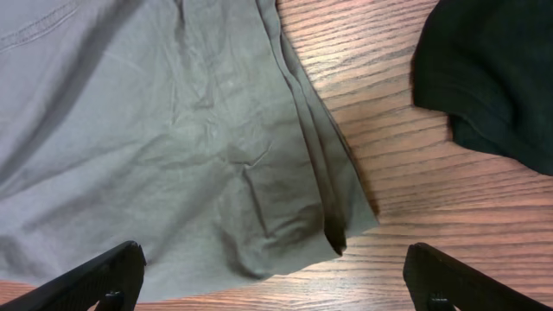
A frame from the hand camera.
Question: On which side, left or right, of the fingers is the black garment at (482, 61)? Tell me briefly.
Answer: My answer: right.

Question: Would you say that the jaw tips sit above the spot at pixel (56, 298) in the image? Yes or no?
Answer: Yes.

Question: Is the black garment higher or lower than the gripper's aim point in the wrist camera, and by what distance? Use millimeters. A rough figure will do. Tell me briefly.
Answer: Approximately 53 mm up.

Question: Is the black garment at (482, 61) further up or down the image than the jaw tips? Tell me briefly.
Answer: In the image, the black garment at (482, 61) appears further up.

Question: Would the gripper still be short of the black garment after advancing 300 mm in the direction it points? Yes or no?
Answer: no

